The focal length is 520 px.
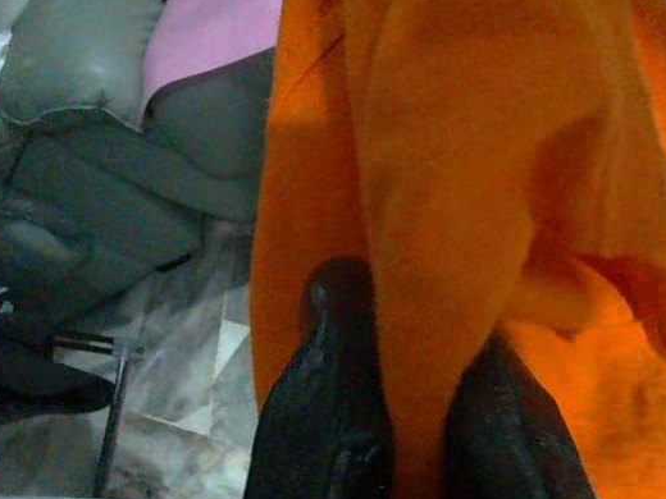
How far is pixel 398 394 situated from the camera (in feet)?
0.198

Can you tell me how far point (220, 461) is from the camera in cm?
100.6

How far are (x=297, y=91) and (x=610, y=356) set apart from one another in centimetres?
8.5

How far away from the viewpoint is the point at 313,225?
101mm

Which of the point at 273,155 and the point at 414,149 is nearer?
the point at 414,149

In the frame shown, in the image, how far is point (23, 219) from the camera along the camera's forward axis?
1.005 m

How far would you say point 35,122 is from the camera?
0.848 metres

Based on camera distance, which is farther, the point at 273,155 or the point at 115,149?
the point at 115,149

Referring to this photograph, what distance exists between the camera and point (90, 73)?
0.818 meters

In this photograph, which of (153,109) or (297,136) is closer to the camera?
(297,136)

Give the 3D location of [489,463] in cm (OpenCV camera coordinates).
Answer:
(1.7, 2.3, 5.5)

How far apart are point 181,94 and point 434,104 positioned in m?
0.785

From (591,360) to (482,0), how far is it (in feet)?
0.245

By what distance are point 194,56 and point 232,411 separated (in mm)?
662

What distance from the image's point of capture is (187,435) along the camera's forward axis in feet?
3.553

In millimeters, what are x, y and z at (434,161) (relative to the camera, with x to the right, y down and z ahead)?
(12, -11, 62)

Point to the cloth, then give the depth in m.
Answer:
(479,211), 0.061 m

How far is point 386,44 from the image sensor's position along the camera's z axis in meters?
0.071
